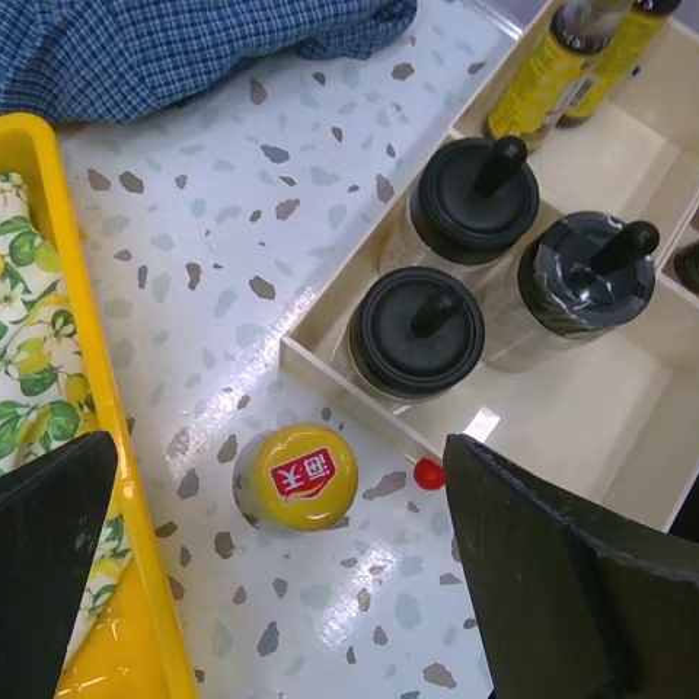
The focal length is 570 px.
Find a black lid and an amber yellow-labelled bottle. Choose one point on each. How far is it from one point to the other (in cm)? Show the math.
Black lid: at (414, 302), depth ~ 26.9 cm
Amber yellow-labelled bottle: at (559, 61), depth ~ 32.9 cm
Gap across the image ~ 17.6 cm
Depth gap = 32.9 - 26.9 = 6.0 cm
Total distance = sqrt(gap across the image**2 + depth gap**2) = sqrt(17.6**2 + 6.0**2) = 18.6 cm
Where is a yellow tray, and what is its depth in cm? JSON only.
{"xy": [133, 656], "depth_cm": 32.2}
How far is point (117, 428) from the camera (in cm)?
29.3
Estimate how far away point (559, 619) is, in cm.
8.4
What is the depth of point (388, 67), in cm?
43.4
